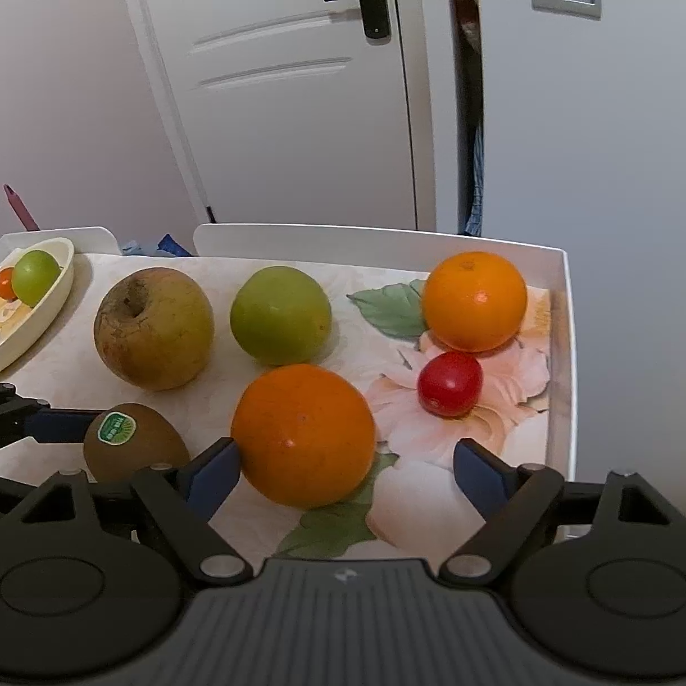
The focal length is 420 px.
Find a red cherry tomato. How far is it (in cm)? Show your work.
Position in the image: (449, 384)
Edges: (443, 416), (456, 352)
Apparent span = √((456 − 443)² + (416 − 352)²) = 65 px
Physical span ≈ 3.1 cm
Depth = focal length × physical span ÷ apparent span = 420 × 3.1 ÷ 65 = 20.0 cm
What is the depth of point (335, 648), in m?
0.041
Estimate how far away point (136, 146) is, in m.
1.106
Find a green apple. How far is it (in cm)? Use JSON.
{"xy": [36, 269], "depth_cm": 30.4}
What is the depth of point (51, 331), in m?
0.301
